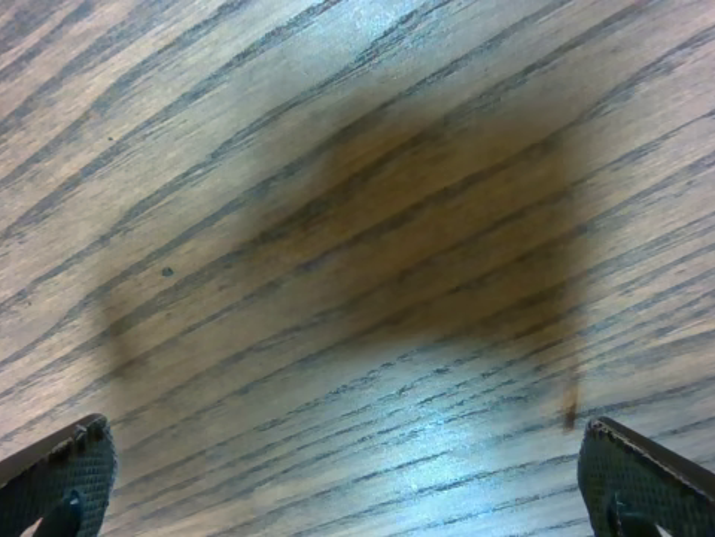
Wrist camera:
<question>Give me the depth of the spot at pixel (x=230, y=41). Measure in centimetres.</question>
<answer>Around 8.6 cm.</answer>
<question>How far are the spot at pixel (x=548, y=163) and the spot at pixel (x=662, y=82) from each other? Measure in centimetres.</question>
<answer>Estimated: 2.2 cm.</answer>
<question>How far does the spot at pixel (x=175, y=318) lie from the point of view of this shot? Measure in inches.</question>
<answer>About 4.1 in from the camera.</answer>
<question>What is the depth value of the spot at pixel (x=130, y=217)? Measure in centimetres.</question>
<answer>Depth: 9.7 cm.</answer>
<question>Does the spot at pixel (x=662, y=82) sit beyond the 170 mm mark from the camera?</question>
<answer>no</answer>
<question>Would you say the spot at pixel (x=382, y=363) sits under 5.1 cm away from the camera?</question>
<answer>no</answer>
